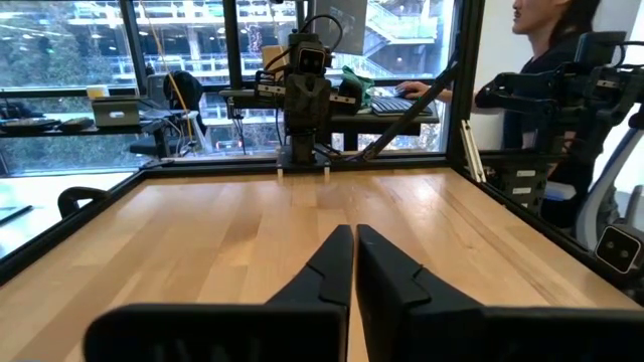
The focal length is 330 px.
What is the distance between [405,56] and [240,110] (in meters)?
2.24

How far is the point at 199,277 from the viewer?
407 millimetres

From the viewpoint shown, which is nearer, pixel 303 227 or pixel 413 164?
pixel 303 227

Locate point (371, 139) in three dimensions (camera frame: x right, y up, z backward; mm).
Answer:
(156, 150, -1089)

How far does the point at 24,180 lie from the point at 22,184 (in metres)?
0.14

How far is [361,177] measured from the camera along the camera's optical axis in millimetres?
729

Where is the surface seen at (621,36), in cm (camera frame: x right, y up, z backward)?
(59.8, 29.8, -65.1)

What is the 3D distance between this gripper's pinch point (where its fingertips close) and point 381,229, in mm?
411

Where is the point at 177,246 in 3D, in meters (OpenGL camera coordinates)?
(-0.215, -0.092, -0.473)

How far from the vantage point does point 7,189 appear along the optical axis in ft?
9.62

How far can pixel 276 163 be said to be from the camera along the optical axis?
31.21 inches

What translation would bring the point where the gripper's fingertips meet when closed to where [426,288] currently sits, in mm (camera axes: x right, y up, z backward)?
(10, -1, 46)

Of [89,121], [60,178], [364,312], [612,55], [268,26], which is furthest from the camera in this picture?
[60,178]

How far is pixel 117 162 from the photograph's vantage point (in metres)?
3.19

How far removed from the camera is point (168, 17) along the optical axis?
2948mm

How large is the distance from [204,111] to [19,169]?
6.174 ft

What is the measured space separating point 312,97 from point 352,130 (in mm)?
514

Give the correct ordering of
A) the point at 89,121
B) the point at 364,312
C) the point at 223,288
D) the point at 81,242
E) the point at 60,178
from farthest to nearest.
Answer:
the point at 60,178, the point at 89,121, the point at 81,242, the point at 223,288, the point at 364,312

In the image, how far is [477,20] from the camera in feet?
2.21

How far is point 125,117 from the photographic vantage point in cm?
180.1

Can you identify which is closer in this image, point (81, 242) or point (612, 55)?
point (81, 242)

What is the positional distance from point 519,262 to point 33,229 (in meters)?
2.93

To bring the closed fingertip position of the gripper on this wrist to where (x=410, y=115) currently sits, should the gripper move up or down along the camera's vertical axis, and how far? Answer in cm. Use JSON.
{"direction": "up", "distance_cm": 17.9}

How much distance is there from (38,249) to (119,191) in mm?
206

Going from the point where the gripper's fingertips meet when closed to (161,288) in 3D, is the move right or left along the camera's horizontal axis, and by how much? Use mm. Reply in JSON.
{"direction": "left", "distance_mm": 206}

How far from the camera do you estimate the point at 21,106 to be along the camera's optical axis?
205.5 cm

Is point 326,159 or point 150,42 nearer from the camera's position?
point 326,159
